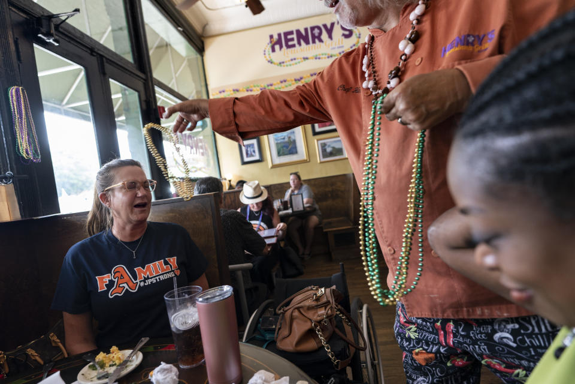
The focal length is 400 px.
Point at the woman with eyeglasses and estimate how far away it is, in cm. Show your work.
Pixel: (123, 265)
Edges: (102, 348), (141, 166)
Size in pixels = sqrt((141 - 102)^2 + (348 - 166)^2) = 186 px
Real size: about 62.5 cm
Distance = focal length * real size / size in pixels = 400 * 62.5 / 186 = 134.4 cm
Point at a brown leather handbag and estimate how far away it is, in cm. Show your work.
Pixel: (315, 323)
Edges: (275, 311), (364, 339)
Size in pixels = sqrt((364 - 275)^2 + (339 - 311)^2) = 93 px
Real size: about 30.7 cm
Distance = focal length * real size / size in pixels = 400 * 30.7 / 93 = 132.0 cm
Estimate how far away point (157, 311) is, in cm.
134.7
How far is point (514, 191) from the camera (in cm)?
54.0
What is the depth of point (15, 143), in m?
1.628
